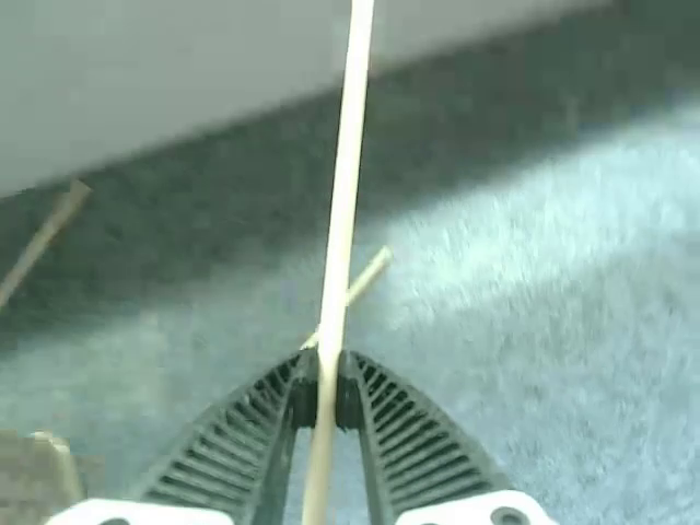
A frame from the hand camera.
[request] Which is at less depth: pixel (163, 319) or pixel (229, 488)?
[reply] Pixel (229, 488) is nearer.
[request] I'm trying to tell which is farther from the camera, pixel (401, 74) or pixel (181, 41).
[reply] Pixel (401, 74) is more distant.
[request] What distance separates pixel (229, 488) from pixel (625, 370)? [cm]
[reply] approx 25.3 centimetres
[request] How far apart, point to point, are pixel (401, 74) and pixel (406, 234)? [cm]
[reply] approx 11.8 centimetres
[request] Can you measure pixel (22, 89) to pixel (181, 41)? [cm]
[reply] Looks like 8.6 centimetres.
